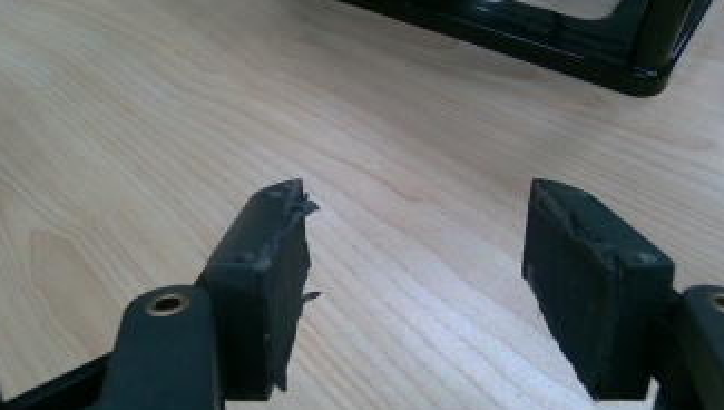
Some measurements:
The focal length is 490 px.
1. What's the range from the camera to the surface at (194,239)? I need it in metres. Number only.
0.227
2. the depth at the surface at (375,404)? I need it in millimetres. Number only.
172
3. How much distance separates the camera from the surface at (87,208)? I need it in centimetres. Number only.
25.2
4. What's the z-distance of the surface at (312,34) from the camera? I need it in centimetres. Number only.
29.5
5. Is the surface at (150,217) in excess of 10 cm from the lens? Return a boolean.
true
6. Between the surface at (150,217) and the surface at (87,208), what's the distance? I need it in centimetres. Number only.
3.9
